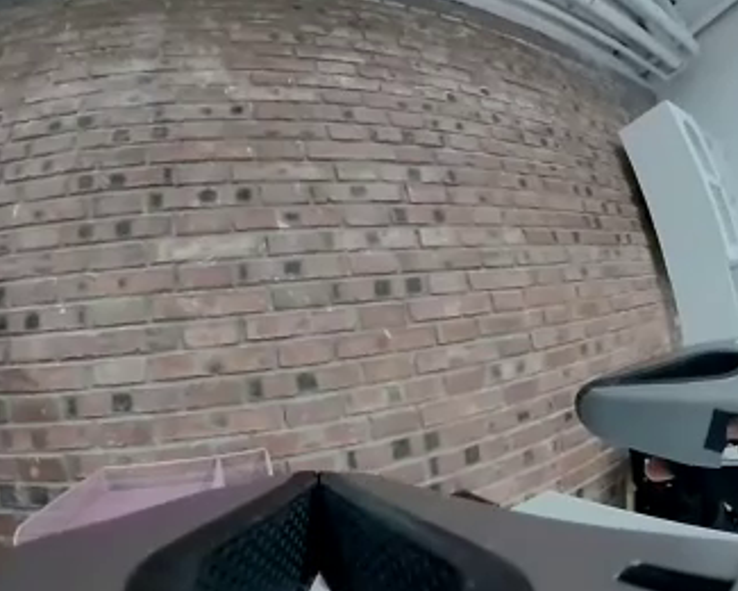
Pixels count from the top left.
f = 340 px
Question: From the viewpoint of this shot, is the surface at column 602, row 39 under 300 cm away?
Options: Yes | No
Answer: Yes

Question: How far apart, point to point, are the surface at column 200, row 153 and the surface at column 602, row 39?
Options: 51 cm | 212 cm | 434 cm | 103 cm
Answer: 212 cm

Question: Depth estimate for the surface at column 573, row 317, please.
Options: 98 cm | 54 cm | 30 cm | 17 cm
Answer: 98 cm

